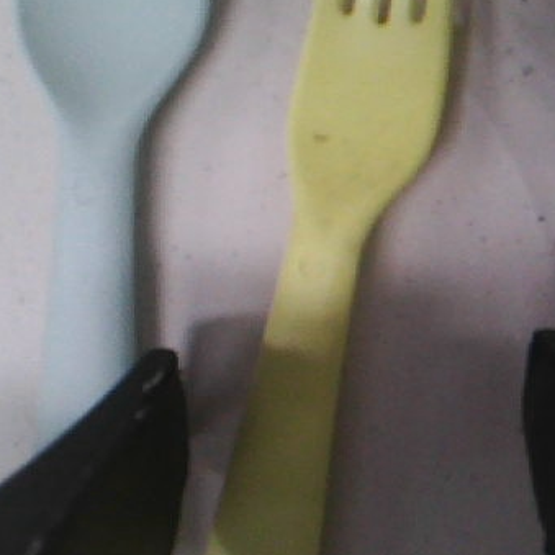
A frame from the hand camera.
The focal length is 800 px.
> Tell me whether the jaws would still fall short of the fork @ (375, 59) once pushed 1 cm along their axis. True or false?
True
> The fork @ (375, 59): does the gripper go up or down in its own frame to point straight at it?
Up
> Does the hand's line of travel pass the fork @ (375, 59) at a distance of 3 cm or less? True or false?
False
